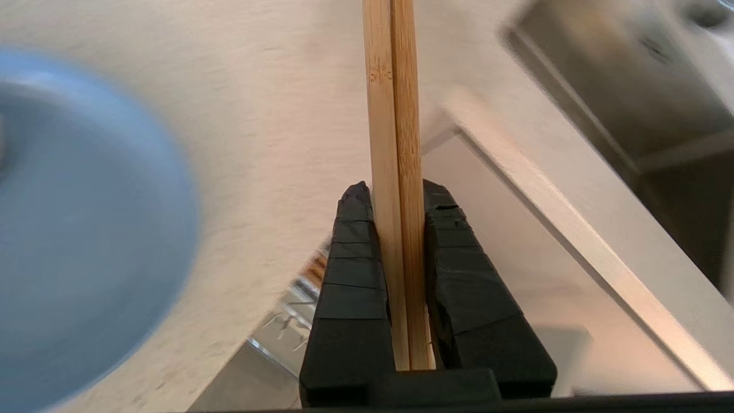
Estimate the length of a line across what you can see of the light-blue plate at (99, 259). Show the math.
Real span: about 17.6 cm
Edges: (99, 78), (99, 379)
Span in pixels = 379 - 78 = 301 px
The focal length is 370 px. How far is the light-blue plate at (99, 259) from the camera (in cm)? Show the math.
Depth = focal length * real span / span in pixels = 370 * 17.6 / 301 = 21.6 cm
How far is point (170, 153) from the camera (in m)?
0.240
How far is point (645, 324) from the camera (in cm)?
50.1
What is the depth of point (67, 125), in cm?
23.2
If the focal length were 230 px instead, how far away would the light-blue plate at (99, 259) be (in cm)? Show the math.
Depth = focal length * real span / span in pixels = 230 * 17.6 / 301 = 13.4 cm
